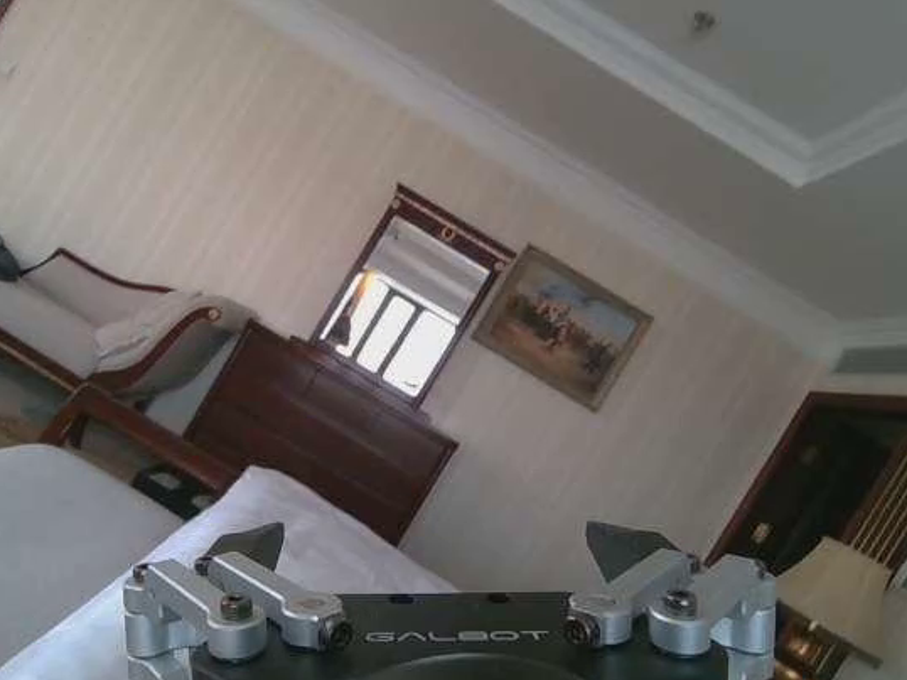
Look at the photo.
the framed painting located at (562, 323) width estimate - 0.8 m
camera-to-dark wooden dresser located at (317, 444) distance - 3.2 m
